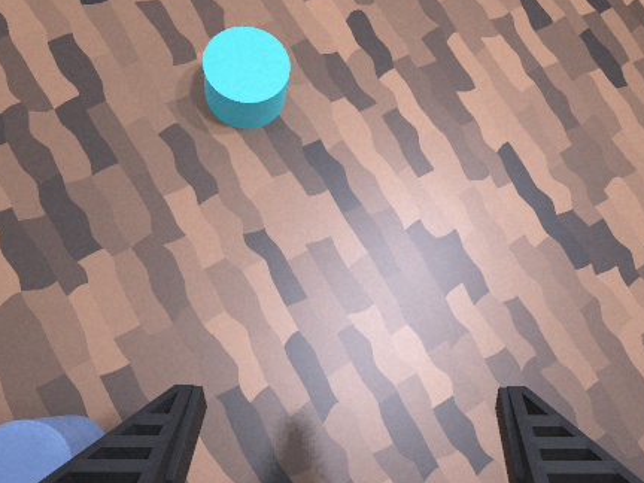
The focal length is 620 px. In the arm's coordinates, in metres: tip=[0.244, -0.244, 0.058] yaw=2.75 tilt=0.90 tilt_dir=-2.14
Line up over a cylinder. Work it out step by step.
Cylinder: pixel (23, 458)
Where the gripper would land if lowered vertically: (292, 397)
Offset right in the image ≈ -0.086 m
Offset up in the image ≈ -0.018 m
Image right, in the arm's axes = (cos(yaw), sin(yaw)) = (cos(2.75), sin(2.75)) = (-0.924, 0.382)
Image up, in the arm's axes = (-sin(yaw), cos(yaw)) = (-0.382, -0.924)
Move = offset right × image right + offset up × image up = -0.086 × (-0.924, 0.382) + (-0.018) × (-0.382, -0.924) = (0.086, -0.016) m
New position = tip + move = (0.244, -0.244) + (0.086, -0.016) = (0.330, -0.260) m
Distance to move = √(0.086² + (-0.016)²) = 0.087 m
Lined up before moving (within 0.02 m)? 0.087 ≥ 0.02, so no
